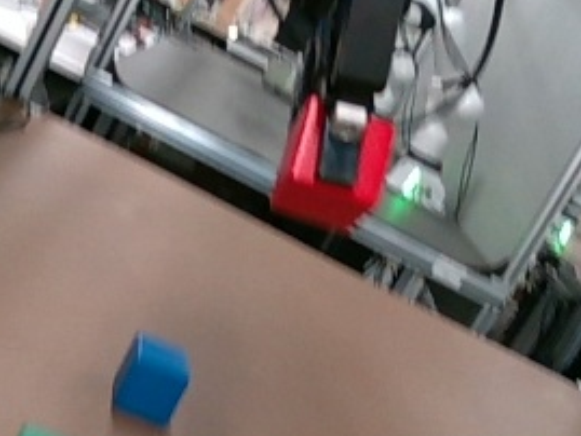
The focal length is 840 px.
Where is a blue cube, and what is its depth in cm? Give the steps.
Pixel: (152, 378)
Endpoints: (135, 419), (168, 344)
Size in the image = sqrt((168 - 135)^2 + (419 - 344)^2) = 82 px
Actual size: about 6.7 cm
Distance = focal length * actual size / size in the image = 840 * 6.7 / 82 = 68.6 cm
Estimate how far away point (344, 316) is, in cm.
120.3
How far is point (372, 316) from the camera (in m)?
1.269
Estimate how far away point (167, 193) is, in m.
1.365
